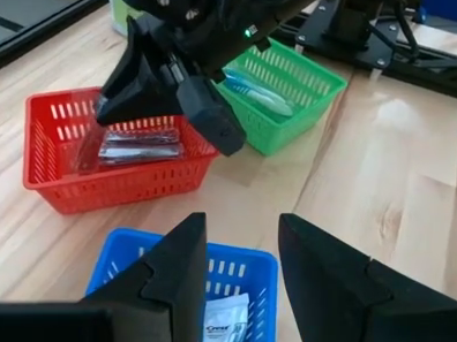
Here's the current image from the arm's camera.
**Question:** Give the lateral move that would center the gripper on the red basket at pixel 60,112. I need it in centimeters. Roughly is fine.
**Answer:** 15 to the left

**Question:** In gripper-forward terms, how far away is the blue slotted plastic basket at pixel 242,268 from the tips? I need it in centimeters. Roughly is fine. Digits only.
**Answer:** 12

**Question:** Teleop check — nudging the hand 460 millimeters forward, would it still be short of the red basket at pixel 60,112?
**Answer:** no

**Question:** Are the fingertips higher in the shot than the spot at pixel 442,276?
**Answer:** yes

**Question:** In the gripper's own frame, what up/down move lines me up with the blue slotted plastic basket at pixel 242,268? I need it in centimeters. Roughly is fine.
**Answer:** 10 down

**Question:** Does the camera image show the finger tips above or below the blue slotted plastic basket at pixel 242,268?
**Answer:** above

